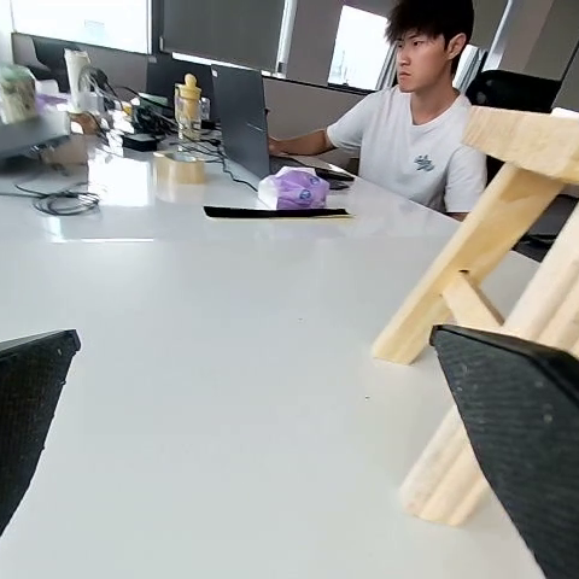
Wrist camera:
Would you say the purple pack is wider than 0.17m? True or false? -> False.
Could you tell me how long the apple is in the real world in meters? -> No apple in this image.
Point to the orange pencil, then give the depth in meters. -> No orange pencil in view.
